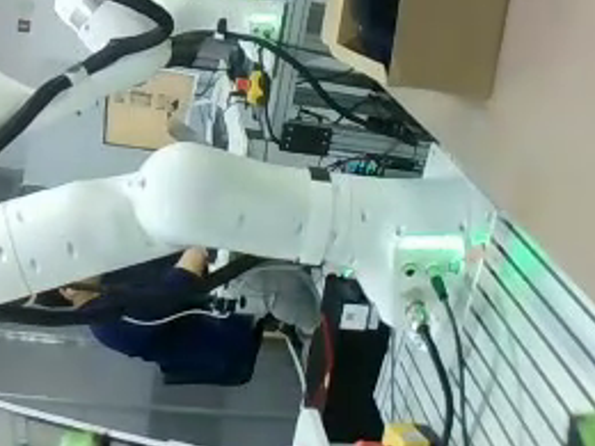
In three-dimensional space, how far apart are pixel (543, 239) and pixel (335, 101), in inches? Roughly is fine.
Looks like 86 in.
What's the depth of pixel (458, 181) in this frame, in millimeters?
Roughly 970 mm from the viewpoint.
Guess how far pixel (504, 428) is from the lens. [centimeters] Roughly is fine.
It's about 81 cm away.
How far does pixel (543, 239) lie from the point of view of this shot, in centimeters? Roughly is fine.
I'd say 52 cm.
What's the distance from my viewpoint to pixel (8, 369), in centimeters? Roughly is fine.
It's about 397 cm away.
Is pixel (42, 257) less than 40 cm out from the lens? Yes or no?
no
